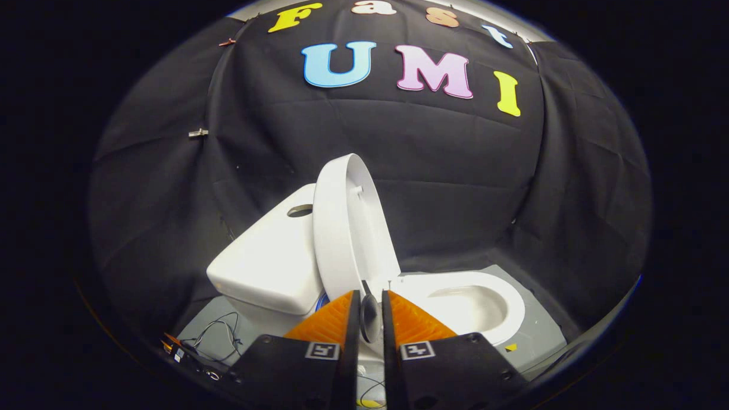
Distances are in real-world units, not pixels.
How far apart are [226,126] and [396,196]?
94.4 cm

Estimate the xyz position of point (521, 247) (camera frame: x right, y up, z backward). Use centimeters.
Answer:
(105.0, -32.3, -93.4)

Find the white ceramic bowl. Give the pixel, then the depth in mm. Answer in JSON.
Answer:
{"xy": [511, 313], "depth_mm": 329}

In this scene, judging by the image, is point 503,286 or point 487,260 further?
point 487,260

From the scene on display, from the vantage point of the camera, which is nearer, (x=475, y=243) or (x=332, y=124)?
(x=332, y=124)

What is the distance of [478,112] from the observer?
0.673 meters

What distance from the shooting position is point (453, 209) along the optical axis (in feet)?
3.010

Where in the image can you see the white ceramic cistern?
[270, 262]

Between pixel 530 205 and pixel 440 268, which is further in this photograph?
pixel 440 268

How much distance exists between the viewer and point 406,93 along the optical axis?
0.660 m

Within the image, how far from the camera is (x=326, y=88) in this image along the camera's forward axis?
645mm

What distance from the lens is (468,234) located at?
3.336ft

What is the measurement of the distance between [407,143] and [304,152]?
1.450 feet

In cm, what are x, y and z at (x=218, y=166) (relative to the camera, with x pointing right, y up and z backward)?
(-72.2, 21.8, -71.9)

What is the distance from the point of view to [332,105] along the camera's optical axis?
683 millimetres

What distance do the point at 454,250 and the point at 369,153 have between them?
856 mm

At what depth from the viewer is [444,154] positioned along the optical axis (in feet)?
2.556

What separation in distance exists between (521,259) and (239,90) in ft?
6.627

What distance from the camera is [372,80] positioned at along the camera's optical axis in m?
0.634
